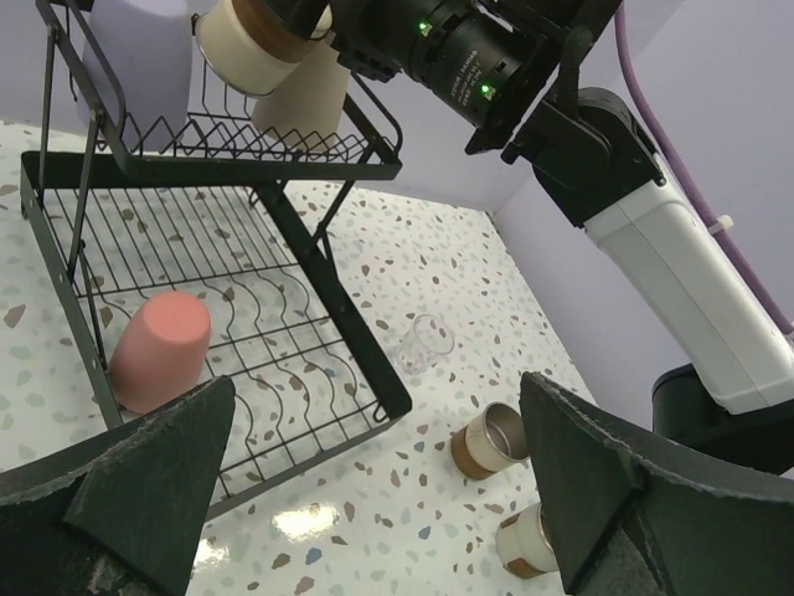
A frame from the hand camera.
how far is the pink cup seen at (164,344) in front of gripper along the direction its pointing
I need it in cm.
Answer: 14.7 centimeters more.
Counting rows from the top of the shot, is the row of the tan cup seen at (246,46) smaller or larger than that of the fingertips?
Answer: The row number is smaller for the tan cup seen at (246,46).
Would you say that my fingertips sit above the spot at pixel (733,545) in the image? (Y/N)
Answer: Y.
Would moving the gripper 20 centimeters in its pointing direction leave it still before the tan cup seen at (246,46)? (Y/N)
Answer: Y
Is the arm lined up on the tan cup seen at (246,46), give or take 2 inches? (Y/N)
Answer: N
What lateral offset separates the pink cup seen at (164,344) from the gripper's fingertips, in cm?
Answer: For the pink cup seen at (164,344): 17.9 centimeters left.
